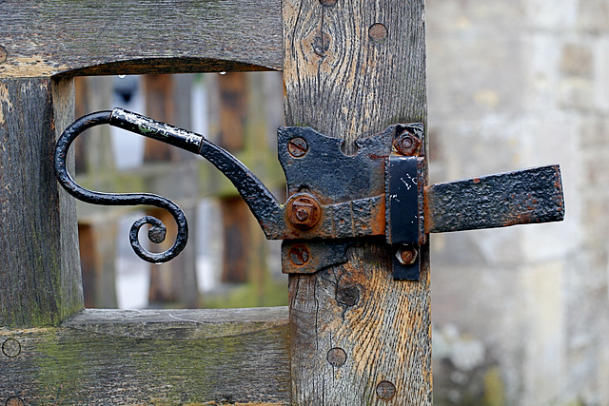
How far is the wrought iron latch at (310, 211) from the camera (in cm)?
121.9
